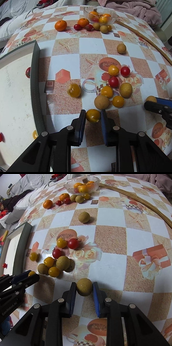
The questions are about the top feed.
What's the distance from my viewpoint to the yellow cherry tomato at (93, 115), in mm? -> 109 mm
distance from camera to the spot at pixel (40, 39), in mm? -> 199 mm
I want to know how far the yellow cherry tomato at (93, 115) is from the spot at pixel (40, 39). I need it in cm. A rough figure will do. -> 25 cm
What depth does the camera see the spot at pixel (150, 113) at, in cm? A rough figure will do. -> 14 cm
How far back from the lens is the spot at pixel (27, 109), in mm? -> 127 mm
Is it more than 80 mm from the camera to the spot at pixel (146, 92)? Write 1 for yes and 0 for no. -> 1
